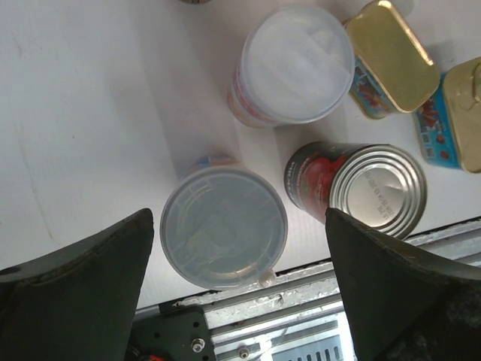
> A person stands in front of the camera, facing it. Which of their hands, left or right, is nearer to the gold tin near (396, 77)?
left
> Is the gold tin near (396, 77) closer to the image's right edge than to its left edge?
yes
